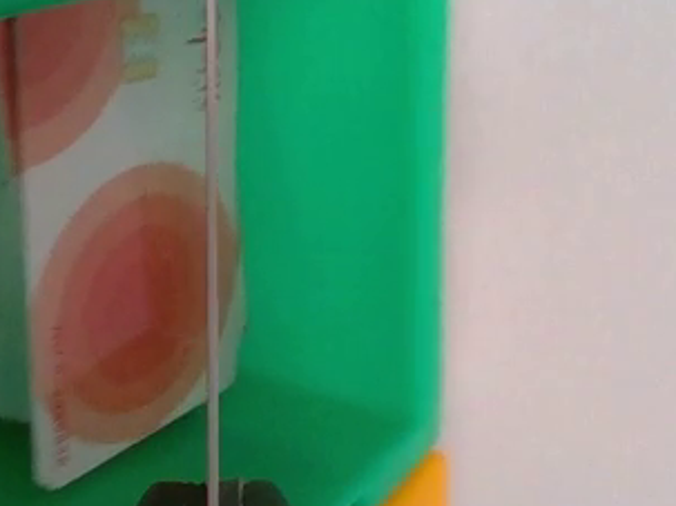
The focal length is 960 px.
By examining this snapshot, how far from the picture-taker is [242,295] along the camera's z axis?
0.677 ft

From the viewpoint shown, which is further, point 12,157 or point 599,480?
point 599,480

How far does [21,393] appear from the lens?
17.6 cm

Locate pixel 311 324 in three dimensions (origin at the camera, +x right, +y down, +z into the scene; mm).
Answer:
(-6, 15, 205)

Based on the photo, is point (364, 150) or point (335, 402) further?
point (335, 402)

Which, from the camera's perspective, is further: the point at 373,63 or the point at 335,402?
the point at 335,402

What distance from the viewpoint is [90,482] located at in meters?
0.18

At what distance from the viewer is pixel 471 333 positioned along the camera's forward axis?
39.1 centimetres

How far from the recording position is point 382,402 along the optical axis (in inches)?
8.08

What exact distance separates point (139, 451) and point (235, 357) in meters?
0.03

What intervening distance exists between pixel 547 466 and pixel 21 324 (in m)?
0.28

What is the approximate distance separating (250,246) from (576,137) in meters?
0.17

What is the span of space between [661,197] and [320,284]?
17.2 cm

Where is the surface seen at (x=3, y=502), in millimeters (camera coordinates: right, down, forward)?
(-63, 47, 174)

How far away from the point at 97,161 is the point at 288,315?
0.06 meters

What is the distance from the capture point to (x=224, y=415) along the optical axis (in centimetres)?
20.2

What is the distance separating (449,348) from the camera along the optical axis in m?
0.40

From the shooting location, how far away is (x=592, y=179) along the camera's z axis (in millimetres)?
343

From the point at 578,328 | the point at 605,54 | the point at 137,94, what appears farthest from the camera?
the point at 578,328

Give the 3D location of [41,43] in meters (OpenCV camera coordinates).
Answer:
(-0.047, -0.033, 0.146)

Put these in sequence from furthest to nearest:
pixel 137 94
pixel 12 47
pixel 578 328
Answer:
pixel 578 328 → pixel 137 94 → pixel 12 47

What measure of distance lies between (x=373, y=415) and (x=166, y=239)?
5.9 centimetres

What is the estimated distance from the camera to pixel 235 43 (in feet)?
0.60
